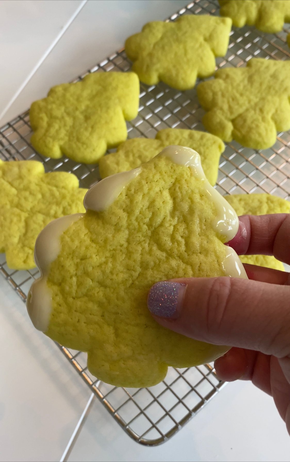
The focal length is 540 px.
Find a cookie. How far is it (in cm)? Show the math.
Pixel: (129, 264)
Edge pixels: (88, 367), (195, 153)
Span in the image = sqrt((195 - 88)^2 + (367 - 153)^2) = 239 px
Actual span ≈ 8.2 cm
Distance = focal length * actual span / span in the image = 540 * 8.2 / 239 = 18.5 cm
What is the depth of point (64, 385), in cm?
25.2
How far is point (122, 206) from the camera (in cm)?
18.5
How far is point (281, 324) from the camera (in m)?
0.163
